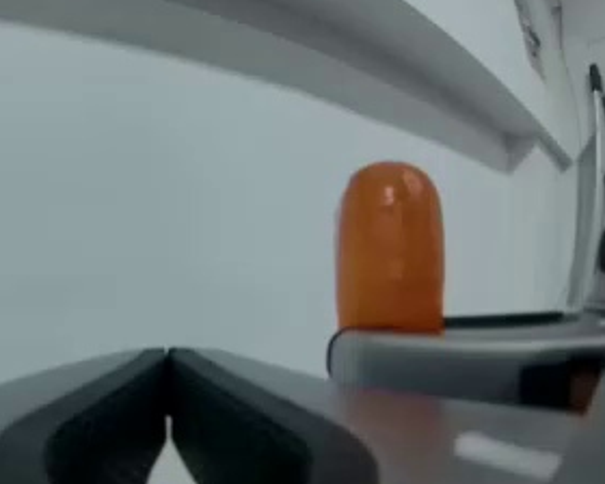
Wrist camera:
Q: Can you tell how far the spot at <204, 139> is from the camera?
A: 46.0 cm
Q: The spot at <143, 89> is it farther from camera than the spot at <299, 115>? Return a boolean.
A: false
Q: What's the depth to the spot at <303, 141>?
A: 60.3 cm
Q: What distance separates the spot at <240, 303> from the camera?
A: 54.1 cm
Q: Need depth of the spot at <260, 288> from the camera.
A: 56.6 cm
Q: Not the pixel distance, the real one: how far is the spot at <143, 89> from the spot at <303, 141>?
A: 31.0 cm
